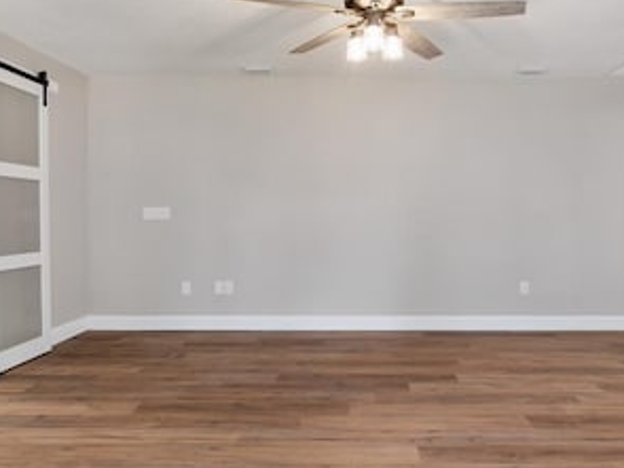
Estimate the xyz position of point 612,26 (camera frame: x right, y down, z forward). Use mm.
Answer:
(2018, -1389, 3638)

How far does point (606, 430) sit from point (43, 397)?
3.17 m

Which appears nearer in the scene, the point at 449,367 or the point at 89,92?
the point at 449,367

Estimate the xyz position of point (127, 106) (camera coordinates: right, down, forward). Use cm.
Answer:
(-165, -118, 544)

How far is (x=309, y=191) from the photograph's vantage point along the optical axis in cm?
535

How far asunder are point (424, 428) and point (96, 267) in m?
3.72

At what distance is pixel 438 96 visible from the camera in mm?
5218

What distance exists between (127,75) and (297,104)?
1559 mm

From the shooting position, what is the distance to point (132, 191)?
5.49 meters

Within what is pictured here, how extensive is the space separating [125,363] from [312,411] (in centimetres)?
176

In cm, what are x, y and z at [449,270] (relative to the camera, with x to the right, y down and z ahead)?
(130, 33, 527)

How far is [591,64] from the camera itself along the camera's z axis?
15.2 ft

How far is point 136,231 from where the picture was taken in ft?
18.1

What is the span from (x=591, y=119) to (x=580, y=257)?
1.28m

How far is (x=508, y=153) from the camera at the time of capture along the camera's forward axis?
17.1 ft

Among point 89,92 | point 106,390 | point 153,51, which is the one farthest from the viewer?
point 89,92

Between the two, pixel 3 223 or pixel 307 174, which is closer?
pixel 3 223

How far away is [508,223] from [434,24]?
2.26 meters

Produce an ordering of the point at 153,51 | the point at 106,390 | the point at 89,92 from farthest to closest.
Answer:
the point at 89,92, the point at 153,51, the point at 106,390

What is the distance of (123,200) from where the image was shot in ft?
18.1

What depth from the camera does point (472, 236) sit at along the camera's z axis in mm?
5254

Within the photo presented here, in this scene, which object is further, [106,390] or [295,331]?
[295,331]

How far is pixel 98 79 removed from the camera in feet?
17.8
